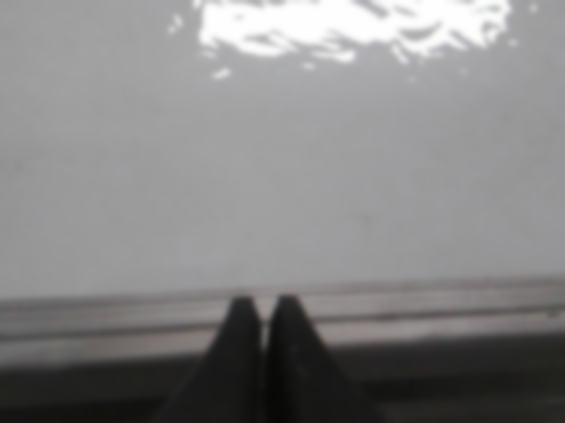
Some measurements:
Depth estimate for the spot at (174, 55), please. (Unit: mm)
Looks like 168mm.

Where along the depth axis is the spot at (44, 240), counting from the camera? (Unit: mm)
Depth: 154mm.

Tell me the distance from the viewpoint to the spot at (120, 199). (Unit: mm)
160mm or so.

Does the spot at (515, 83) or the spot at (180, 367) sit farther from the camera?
The spot at (515, 83), I'd say.

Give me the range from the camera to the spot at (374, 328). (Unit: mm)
About 165mm.

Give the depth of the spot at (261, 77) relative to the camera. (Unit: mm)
172mm or so.

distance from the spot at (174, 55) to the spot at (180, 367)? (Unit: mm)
Somewhere around 88mm.

